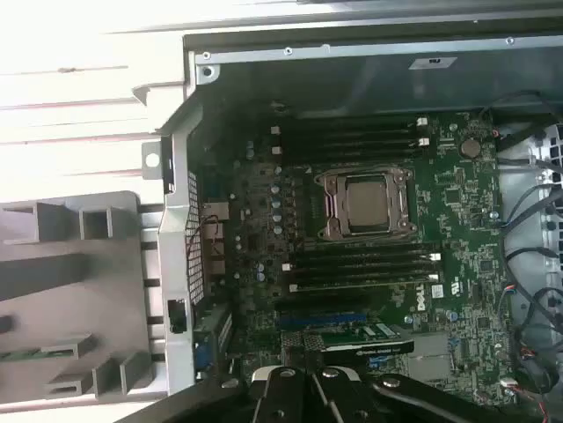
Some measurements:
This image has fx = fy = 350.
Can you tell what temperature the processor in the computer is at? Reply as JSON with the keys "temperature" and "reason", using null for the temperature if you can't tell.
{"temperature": null, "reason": "A photo can't show how hot or cold the processor is."}
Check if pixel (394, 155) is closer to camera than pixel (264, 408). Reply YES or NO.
NO
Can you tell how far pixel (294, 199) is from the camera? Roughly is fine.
about 35cm
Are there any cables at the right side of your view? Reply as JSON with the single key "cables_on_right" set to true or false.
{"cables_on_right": true}
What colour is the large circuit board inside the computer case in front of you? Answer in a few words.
Green
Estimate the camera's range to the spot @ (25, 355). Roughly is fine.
about 35cm
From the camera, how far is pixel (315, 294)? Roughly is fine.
about 35cm
